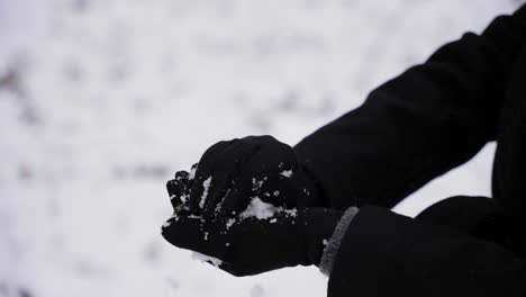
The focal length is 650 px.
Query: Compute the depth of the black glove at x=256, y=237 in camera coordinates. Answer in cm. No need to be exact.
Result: 78 cm
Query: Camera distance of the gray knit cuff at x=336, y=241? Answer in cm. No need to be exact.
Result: 75 cm
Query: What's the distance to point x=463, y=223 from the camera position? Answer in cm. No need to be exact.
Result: 85 cm
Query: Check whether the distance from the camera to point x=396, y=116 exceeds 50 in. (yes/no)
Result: no
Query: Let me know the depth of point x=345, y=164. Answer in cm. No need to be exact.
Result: 93 cm
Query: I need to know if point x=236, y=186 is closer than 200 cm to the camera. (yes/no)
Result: yes
